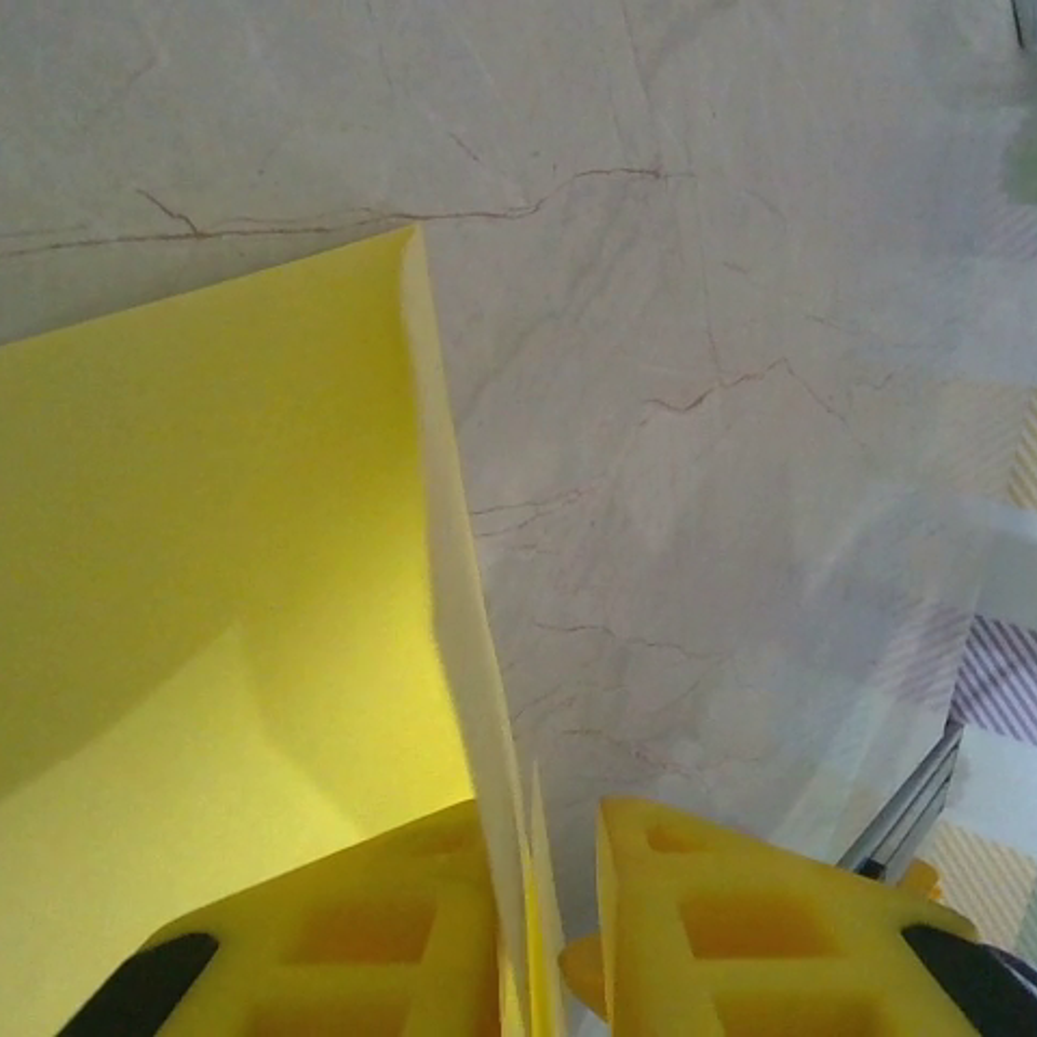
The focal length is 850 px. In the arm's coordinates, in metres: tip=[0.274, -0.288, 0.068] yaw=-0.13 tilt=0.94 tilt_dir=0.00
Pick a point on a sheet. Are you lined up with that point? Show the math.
Sheet: pixel (128, 608)
Spot straight below the gripper: (279, 702)
Offset right in the picture ≈ -0.018 m
Offset up in the picture ≈ 0.022 m
Picture right, in the arm's axes = (cos(yaw), sin(yaw)) = (cos(-0.13), sin(-0.13)) = (0.992, -0.130)
Picture up, in the arm's axes = (-sin(yaw), cos(yaw)) = (0.130, 0.992)
Move = offset right × picture right + offset up × picture up = -0.018 × (0.992, -0.130) + 0.022 × (0.130, 0.992) = (-0.015, 0.024) m
New position = tip + move = (0.274, -0.288) + (-0.015, 0.024) = (0.259, -0.264) m
Distance to move = √((-0.015)² + 0.024²) = 0.028 m
Lined up (within 0.02 m)? 0.028 ≥ 0.02, so no
